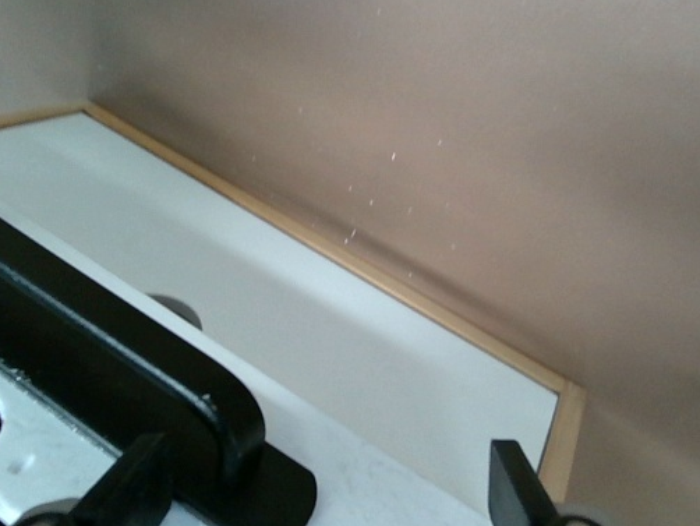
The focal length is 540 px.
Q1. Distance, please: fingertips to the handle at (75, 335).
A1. 81 millimetres

